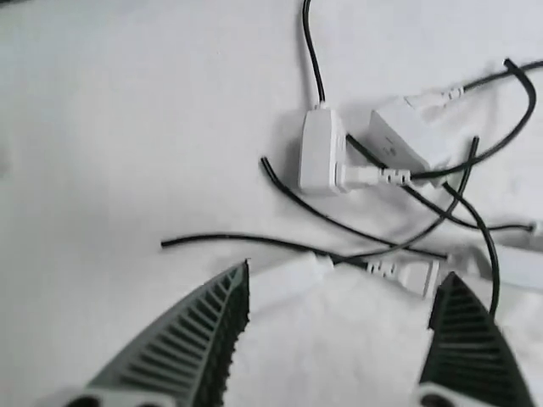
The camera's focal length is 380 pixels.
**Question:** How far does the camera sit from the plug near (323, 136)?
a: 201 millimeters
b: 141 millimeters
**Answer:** a

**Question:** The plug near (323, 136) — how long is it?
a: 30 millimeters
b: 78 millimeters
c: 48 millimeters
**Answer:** c

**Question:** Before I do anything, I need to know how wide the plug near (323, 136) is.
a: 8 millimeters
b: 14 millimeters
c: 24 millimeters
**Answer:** c

